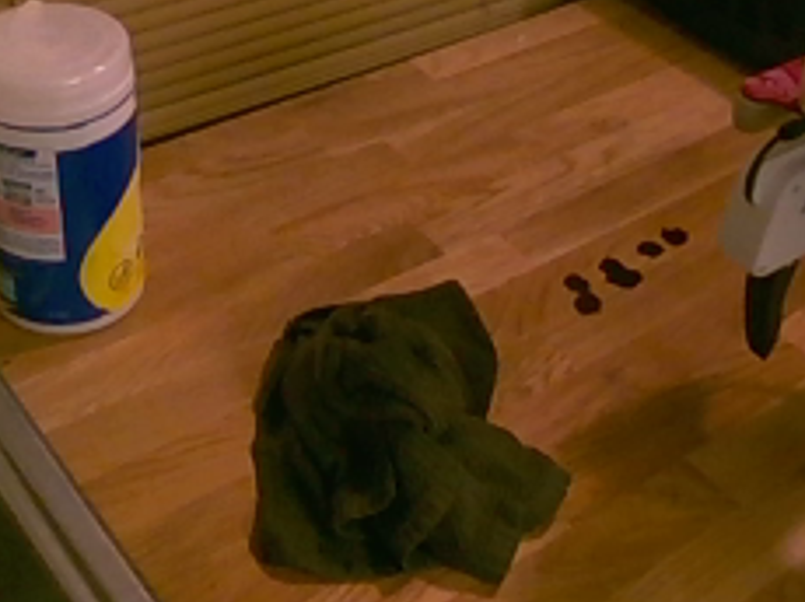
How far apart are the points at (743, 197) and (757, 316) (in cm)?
12.1
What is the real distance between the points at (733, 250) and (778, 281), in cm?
5.5
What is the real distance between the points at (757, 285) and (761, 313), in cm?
2.2
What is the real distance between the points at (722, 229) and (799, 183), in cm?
5.7
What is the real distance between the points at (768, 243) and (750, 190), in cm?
3.5
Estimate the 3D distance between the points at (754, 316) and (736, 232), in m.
0.104
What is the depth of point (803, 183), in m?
0.788
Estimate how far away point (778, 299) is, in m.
0.860
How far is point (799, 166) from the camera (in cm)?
78.4
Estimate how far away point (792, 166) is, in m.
0.785
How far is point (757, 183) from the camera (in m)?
0.787
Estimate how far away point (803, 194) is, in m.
0.795
